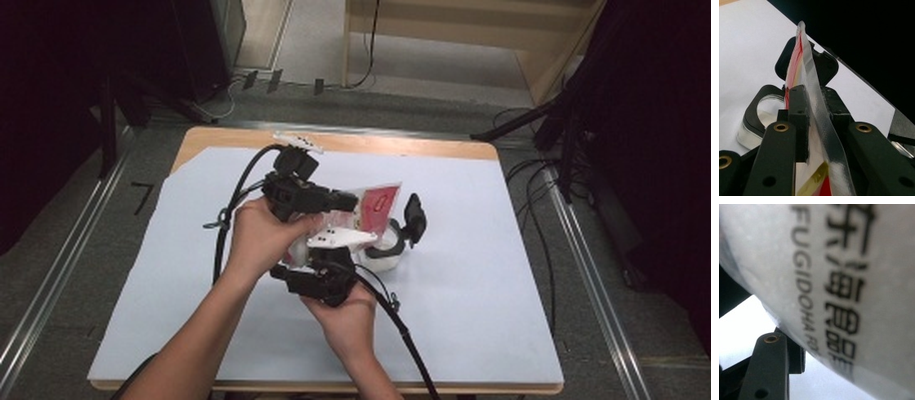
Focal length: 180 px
- How far away does the spot at pixel <785, 62> sit from the point where this was shot?
Options: 18.6 inches | 38.1 inches | 9.1 inches | 4.5 inches
- 9.1 inches
- How far away does the spot at pixel <759, 172> sit from the point where this was shot?
Options: 2.1 inches | 0.7 inches | 0.4 inches | 1.2 inches
- 2.1 inches
- How far away does the spot at pixel <859, 115> sit from the point where this was shot?
Options: 10.2 inches | 47.1 inches | 28.3 inches | 17.0 inches
- 17.0 inches
- How far away does the spot at pixel <772, 157> sit from the point where this was shot?
Options: 0.7 inches | 2.3 inches | 1.2 inches
- 2.3 inches
- How far away does the spot at pixel <777, 73> sit from the point where this was shot?
Options: 14.5 inches | 9.8 inches
- 9.8 inches
- How far away does the spot at pixel <724, 73> sit from the point where this was shot?
Options: 12.2 inches | 1.5 inches | 3.0 inches | 6.1 inches
- 12.2 inches
- the depth at the spot at pixel <765, 170>?
Options: 2.1 inches | 4.5 inches | 9.6 inches
- 2.1 inches
